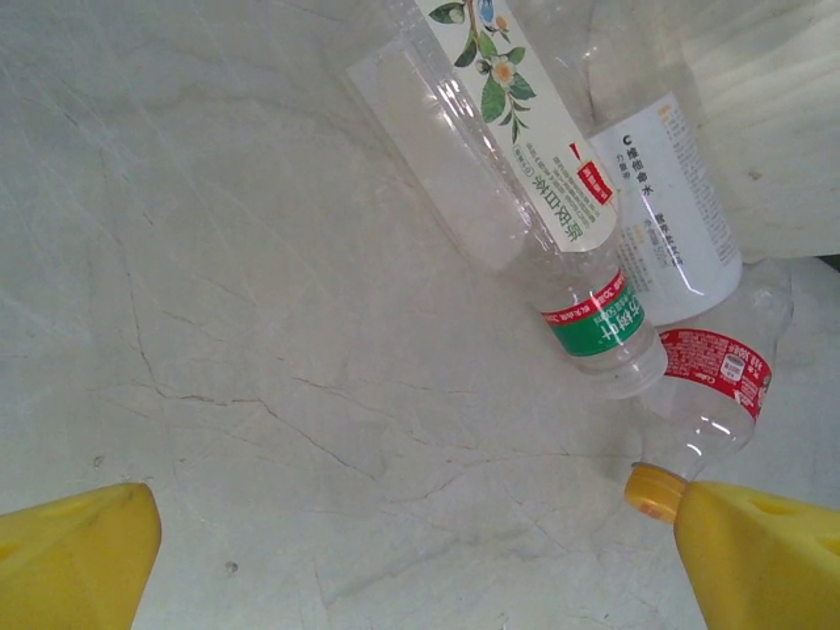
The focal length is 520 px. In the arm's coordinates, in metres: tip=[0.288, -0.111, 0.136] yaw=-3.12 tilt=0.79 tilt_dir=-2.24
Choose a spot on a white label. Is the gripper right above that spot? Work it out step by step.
White label: at (670, 210)
Spot straight below the gripper: (245, 445)
Offset right in the image ~ 0.167 m
Offset up in the image ~ 0.098 m
Image right, in the arm's axes = (cos(yaw), sin(yaw)) = (cos(-3.12), sin(-3.12)) = (-1.000, -0.022)
Image up, in the arm's axes = (-sin(yaw), cos(yaw)) = (0.022, -1.000)
Move = offset right * image right + offset up * image up = 0.167 * (-1.000, -0.022) + 0.098 * (0.022, -1.000) = (-0.165, -0.102) m
New position = tip + move = (0.288, -0.111) + (-0.165, -0.102) = (0.123, -0.213) m
Length of the move = sqrt((-0.165)**2 + (-0.102)**2) = 0.194 m
Lined up (within 0.02 m)? 0.194 >= 0.02, so no
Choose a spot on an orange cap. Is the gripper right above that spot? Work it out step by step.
Orange cap: at (655, 491)
Spot straight below the gripper: (245, 445)
Offset right in the image ~ 0.186 m
Offset up in the image ~ -0.032 m
Image right, in the arm's axes = (cos(yaw), sin(yaw)) = (cos(-3.12), sin(-3.12)) = (-1.000, -0.022)
Image up, in the arm's axes = (-sin(yaw), cos(yaw)) = (0.022, -1.000)
Move = offset right * image right + offset up * image up = 0.186 * (-1.000, -0.022) + (-0.032) * (0.022, -1.000) = (-0.187, 0.028) m
New position = tip + move = (0.288, -0.111) + (-0.187, 0.028) = (0.101, -0.083) m
Length of the move = sqrt((-0.187)**2 + 0.028**2) = 0.189 m
Lined up (within 0.02 m)? 0.189 >= 0.02, so no
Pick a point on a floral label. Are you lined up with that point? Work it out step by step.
Floral label: at (512, 146)
Spot straight below the gripper: (245, 445)
Offset right in the image ~ 0.078 m
Offset up in the image ~ 0.109 m
Image right, in the arm's axes = (cos(yaw), sin(yaw)) = (cos(-3.12), sin(-3.12)) = (-1.000, -0.022)
Image up, in the arm's axes = (-sin(yaw), cos(yaw)) = (0.022, -1.000)
Move = offset right * image right + offset up * image up = 0.078 * (-1.000, -0.022) + 0.109 * (0.022, -1.000) = (-0.076, -0.111) m
New position = tip + move = (0.288, -0.111) + (-0.076, -0.111) = (0.212, -0.222) m
Length of the move = sqrt((-0.076)**2 + (-0.111)**2) = 0.135 m
Lined up (within 0.02 m)? 0.135 >= 0.02, so no
